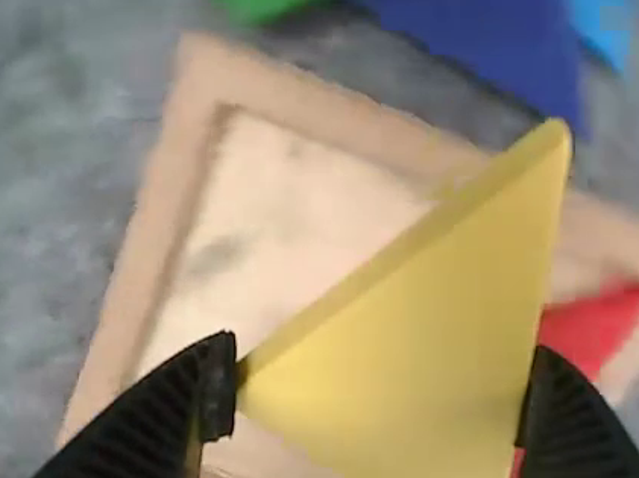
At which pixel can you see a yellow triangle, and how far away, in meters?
(430, 355), 0.111 meters

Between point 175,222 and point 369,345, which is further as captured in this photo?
point 175,222

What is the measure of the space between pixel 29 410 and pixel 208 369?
3.74 inches

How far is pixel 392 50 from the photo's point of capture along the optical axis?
142 mm

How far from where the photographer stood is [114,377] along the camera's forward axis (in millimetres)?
168

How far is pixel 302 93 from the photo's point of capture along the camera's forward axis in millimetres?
139

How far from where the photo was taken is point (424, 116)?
0.487 feet

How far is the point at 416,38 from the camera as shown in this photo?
0.439ft

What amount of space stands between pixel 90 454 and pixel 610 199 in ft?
0.405

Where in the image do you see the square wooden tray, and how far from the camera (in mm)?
(164, 190), 146 mm

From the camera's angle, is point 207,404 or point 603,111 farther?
point 603,111

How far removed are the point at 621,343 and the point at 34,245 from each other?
14.1 cm

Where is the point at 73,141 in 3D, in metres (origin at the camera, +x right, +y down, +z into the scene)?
(-0.053, -0.021, 0.150)

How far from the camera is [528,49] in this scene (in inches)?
5.11

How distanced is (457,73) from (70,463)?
0.104 metres

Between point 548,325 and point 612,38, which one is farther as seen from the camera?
point 548,325

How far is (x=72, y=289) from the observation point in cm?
16.6

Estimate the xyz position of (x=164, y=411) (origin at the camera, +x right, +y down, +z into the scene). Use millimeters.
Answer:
(-23, 26, 102)

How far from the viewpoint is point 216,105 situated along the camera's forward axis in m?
0.140
